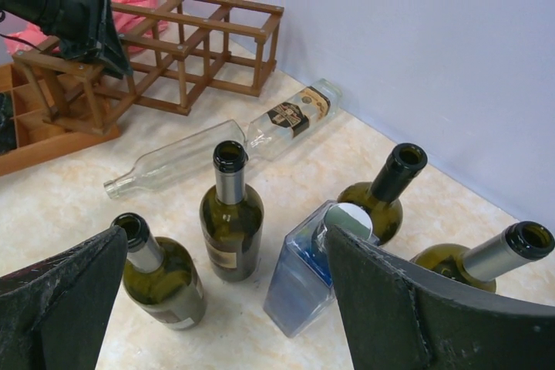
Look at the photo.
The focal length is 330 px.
TCP approach offset of the wine bottle @ 524,243 (centimetres) = 4
lateral move to align with the wine bottle @ 524,243 (centimetres; use signs: + is right) = 22
